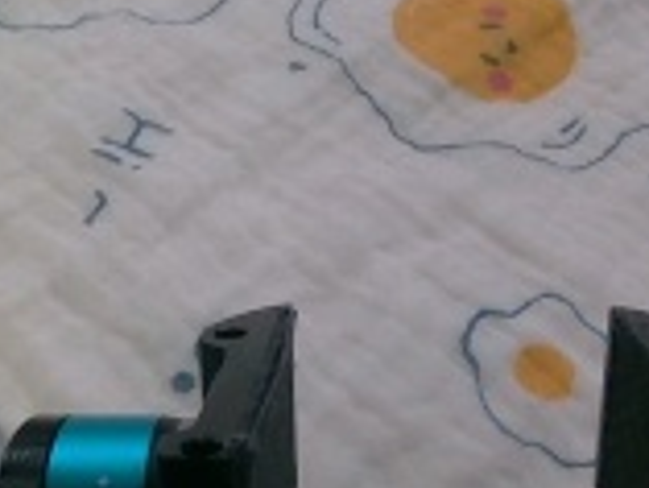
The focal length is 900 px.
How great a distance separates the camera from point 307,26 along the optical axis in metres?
0.19

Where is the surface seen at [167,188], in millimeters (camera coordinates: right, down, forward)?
(-27, -9, 158)

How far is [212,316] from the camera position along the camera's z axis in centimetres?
14.0

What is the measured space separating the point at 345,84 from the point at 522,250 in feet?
0.17

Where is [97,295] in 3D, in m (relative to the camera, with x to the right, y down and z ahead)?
(-0.035, 0.008, 0.142)

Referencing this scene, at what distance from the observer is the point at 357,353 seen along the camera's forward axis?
0.14 meters

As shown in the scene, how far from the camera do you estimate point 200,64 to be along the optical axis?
18.0cm

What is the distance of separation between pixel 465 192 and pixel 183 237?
0.05m

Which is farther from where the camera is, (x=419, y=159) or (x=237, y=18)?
(x=237, y=18)

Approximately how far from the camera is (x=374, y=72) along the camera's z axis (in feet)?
0.59

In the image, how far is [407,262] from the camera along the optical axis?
0.491 ft

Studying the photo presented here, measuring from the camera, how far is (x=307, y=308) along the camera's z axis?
0.14m

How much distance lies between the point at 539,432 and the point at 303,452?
0.04 meters

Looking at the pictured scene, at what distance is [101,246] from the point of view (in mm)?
149

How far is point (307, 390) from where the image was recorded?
13.2cm

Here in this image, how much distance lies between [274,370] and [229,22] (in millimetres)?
118

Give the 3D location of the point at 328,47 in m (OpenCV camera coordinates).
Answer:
(0.001, -0.039, 0.185)

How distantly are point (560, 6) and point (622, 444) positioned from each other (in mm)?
131

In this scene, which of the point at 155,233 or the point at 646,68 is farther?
the point at 646,68

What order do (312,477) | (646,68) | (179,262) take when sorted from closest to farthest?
(312,477)
(179,262)
(646,68)

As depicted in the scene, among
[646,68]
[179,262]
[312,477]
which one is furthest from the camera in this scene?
[646,68]

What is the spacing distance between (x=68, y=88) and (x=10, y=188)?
0.086 feet

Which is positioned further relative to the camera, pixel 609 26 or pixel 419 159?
pixel 609 26
